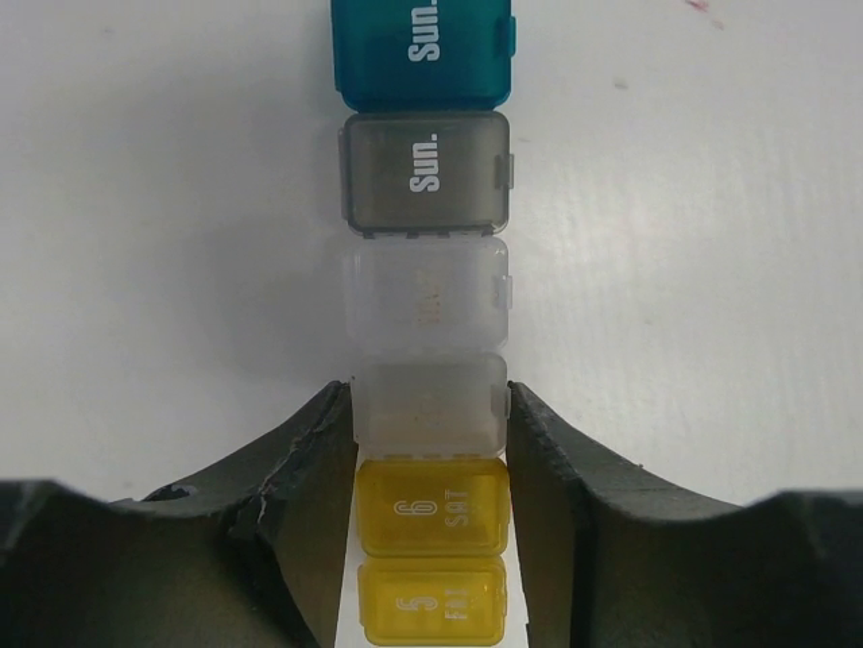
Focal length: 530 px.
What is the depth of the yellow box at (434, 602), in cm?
14.2
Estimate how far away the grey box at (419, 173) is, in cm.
12.5
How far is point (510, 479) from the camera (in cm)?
13.4
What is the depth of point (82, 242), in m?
0.145
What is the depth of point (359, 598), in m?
0.145
